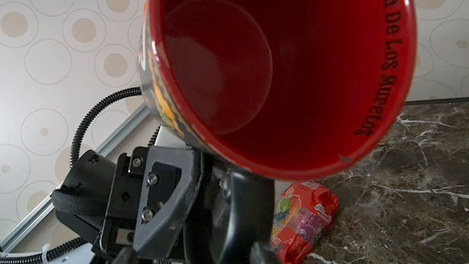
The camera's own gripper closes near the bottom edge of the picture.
**Find the distance between the handle located at (230, 241) and the camera. I need it in centimetres.**
10.2 centimetres

**Which way to the handle located at (230, 241) from the tool tip, left or right?**
Right

